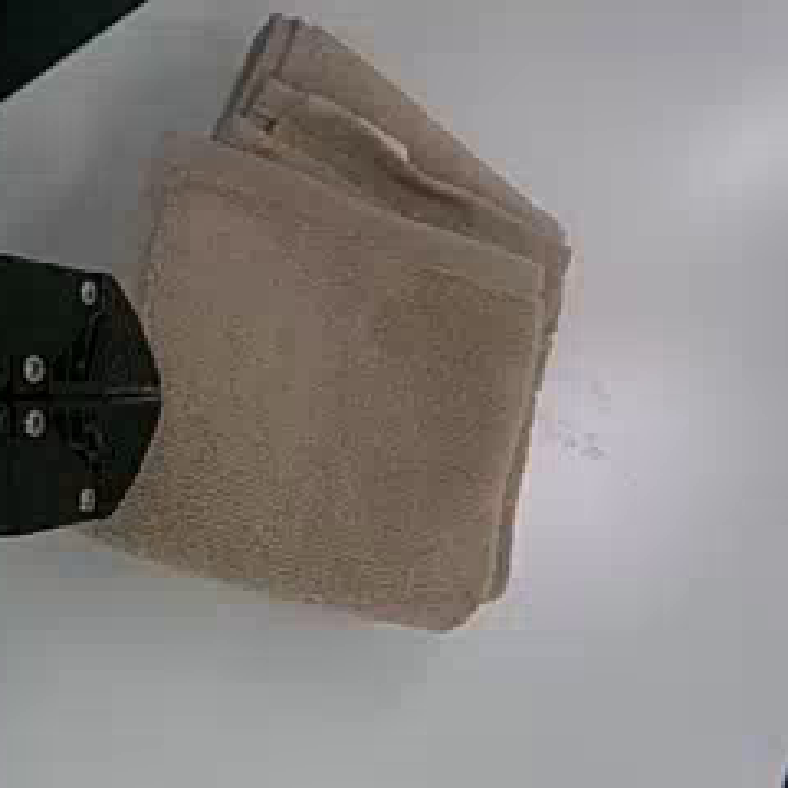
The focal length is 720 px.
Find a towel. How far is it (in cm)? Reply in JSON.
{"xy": [349, 395], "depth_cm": 25.8}
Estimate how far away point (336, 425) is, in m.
0.26
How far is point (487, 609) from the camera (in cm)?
34.5
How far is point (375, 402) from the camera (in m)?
0.26
